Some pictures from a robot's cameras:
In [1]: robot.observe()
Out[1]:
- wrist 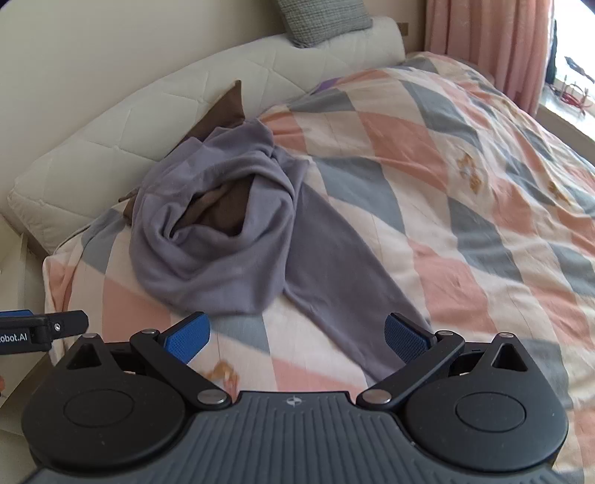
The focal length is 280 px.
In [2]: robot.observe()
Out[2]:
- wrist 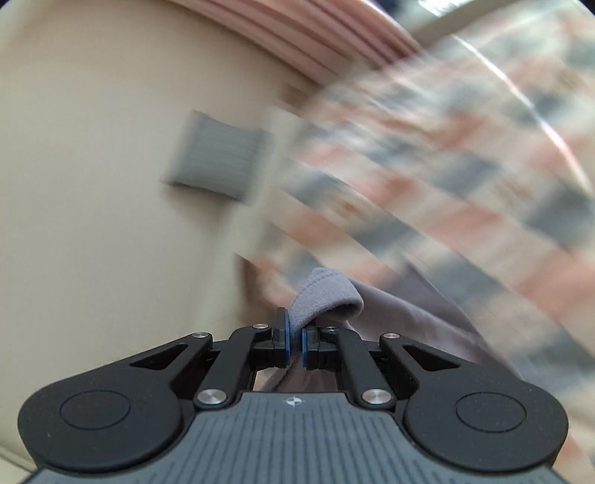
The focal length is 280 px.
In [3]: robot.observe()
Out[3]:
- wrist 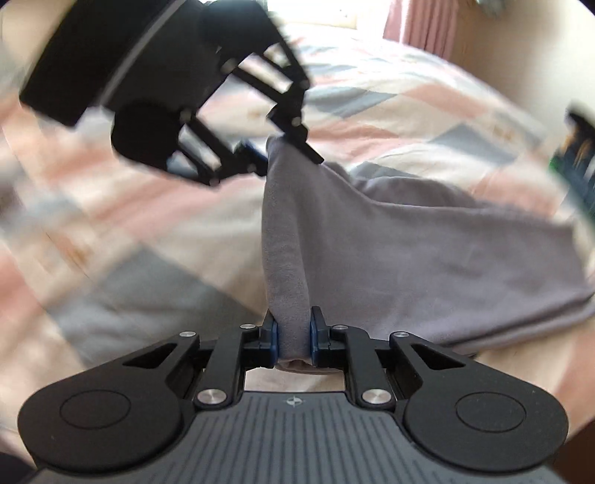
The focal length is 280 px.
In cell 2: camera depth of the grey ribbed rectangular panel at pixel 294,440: 4 cm.
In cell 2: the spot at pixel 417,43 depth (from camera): 114 cm.
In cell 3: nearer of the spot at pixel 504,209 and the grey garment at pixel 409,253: The grey garment at pixel 409,253.
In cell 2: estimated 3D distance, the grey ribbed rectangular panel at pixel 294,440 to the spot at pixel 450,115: 81 cm.
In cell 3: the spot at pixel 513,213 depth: 25 cm.
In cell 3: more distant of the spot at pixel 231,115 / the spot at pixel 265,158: The spot at pixel 231,115.
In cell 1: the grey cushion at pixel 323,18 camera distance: 62 cm.
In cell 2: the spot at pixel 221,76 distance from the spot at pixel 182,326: 141 cm.
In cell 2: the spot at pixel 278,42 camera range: 142 cm.
